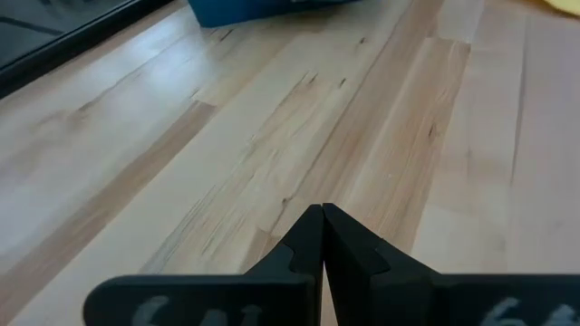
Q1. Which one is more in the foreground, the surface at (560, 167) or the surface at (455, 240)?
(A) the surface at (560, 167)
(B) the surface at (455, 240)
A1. (B) the surface at (455, 240)

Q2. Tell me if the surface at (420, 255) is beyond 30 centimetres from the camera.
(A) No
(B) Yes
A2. (A) No

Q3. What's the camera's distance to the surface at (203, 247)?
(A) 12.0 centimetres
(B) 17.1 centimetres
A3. (B) 17.1 centimetres

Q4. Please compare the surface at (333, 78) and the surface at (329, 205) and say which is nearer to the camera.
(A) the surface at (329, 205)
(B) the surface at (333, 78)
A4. (A) the surface at (329, 205)

